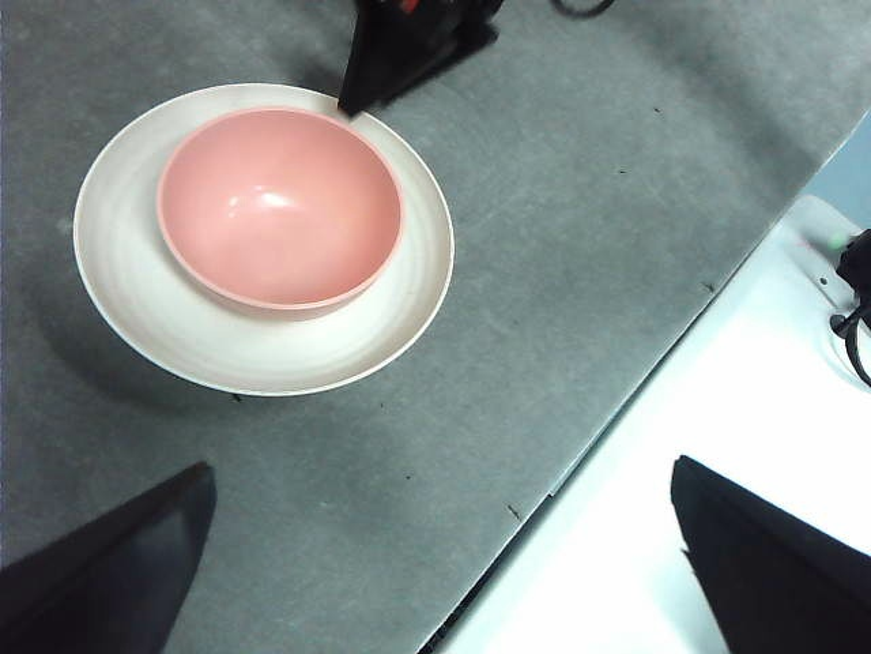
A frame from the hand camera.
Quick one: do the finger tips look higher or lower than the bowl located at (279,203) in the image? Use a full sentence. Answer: In the image, the finger tips appear lower than the bowl located at (279,203).
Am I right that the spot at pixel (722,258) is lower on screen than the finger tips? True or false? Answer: False.
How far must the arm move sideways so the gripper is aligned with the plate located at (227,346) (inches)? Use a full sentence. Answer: The lateral move that lines the hand up with the plate located at (227,346) is 4.6 in left.
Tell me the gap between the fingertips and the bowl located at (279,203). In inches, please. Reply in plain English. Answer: Straight-line range from the fingertips to the bowl located at (279,203): 11.4 in.
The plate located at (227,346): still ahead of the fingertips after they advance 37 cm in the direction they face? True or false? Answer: false
